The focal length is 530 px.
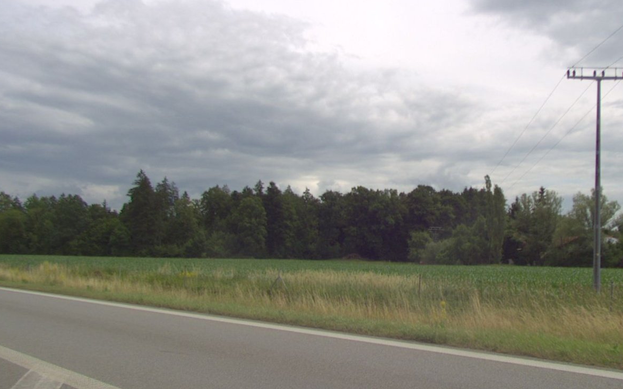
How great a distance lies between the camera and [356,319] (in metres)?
12.9

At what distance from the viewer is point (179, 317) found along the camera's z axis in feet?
38.7

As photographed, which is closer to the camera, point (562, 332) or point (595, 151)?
point (562, 332)

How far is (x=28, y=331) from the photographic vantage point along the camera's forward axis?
10266 millimetres

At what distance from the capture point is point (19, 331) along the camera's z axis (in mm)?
10147

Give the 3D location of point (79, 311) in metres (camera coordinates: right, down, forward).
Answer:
(-5.54, 2.79, 13.46)

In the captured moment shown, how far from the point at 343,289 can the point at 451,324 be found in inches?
296

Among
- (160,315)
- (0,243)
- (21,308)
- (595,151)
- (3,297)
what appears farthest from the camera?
(595,151)

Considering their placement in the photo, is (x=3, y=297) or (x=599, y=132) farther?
(x=599, y=132)

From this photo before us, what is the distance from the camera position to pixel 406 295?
19791 millimetres

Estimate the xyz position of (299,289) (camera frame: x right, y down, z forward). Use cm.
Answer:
(-39, 337, 1923)

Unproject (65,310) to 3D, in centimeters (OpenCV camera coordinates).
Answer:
(-597, 282, 1368)

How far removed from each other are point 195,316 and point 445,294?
10.8 meters

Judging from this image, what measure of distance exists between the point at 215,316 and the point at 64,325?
2.89 meters

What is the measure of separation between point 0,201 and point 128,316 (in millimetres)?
12527

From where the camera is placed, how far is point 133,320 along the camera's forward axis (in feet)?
37.8

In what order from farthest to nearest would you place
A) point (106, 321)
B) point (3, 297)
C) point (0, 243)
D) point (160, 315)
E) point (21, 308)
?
1. point (0, 243)
2. point (3, 297)
3. point (21, 308)
4. point (160, 315)
5. point (106, 321)

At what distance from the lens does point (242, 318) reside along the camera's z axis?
37.1ft

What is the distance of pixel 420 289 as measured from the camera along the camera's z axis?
65.0 ft

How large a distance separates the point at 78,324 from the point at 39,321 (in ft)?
3.72

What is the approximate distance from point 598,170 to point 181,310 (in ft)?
74.9

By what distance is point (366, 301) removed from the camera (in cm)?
1782

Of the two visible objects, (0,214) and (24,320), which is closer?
(24,320)
